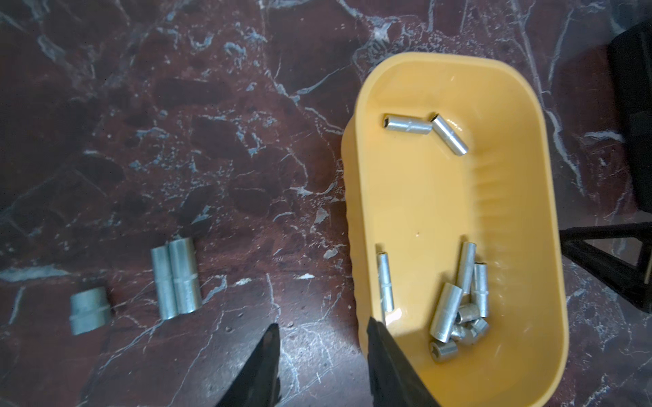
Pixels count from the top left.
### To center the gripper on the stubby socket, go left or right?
Left

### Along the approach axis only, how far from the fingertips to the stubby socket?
Approx. 3.5 cm

